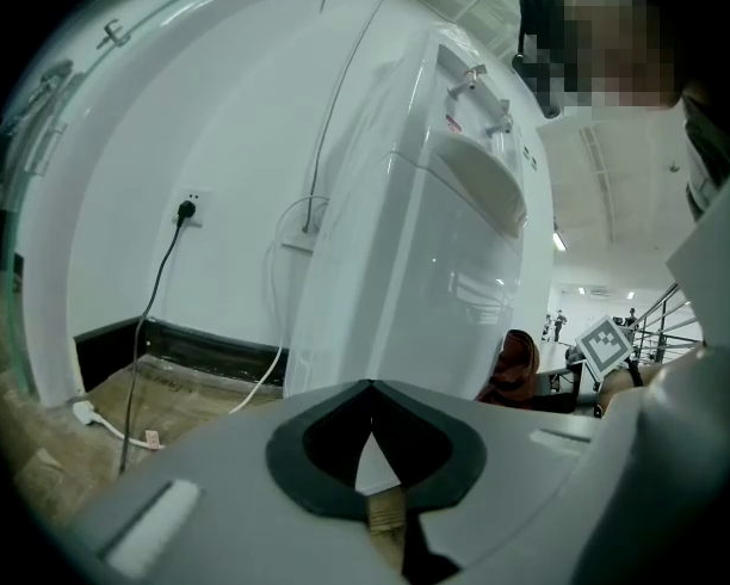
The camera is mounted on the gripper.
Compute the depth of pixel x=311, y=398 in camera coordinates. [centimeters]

8.2 centimeters

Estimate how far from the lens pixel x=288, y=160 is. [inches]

14.3 inches

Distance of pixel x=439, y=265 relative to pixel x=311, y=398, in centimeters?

14.4 centimeters

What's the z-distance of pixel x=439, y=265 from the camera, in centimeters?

15.7 centimeters

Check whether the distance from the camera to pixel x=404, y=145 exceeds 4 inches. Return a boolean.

true

